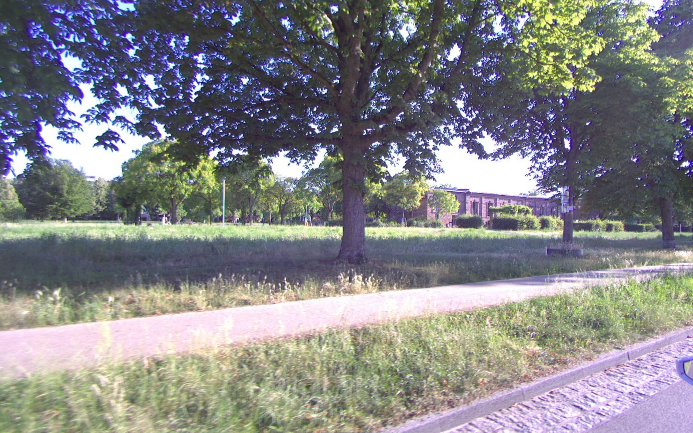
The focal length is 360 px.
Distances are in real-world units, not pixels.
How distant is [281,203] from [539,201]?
5614cm

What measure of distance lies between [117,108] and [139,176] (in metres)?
27.1

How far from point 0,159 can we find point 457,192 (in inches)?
2475

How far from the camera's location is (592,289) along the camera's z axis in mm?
6496

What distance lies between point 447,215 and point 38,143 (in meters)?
60.0

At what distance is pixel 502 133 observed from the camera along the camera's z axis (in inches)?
427

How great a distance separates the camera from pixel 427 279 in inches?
291

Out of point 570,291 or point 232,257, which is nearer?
point 570,291

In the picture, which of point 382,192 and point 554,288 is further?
point 382,192

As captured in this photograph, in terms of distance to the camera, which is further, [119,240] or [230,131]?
[119,240]

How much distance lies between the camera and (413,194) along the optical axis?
2175 inches

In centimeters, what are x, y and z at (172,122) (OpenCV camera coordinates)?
(-366, -192, 737)

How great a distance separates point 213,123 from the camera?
9.73 meters

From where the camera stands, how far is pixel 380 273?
7.43 meters

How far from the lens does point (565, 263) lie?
1037 cm

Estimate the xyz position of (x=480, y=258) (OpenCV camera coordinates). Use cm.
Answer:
(360, 104, 975)

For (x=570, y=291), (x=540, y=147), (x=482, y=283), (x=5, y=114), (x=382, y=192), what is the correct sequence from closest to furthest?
1. (x=570, y=291)
2. (x=482, y=283)
3. (x=5, y=114)
4. (x=540, y=147)
5. (x=382, y=192)

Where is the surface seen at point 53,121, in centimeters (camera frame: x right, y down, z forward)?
(-722, -230, 868)

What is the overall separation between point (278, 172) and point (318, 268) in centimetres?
4225

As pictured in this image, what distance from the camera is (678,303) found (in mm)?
5814

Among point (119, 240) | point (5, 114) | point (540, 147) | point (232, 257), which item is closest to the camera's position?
point (232, 257)

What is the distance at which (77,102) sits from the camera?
7835 millimetres

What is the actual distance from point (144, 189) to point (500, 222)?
150ft
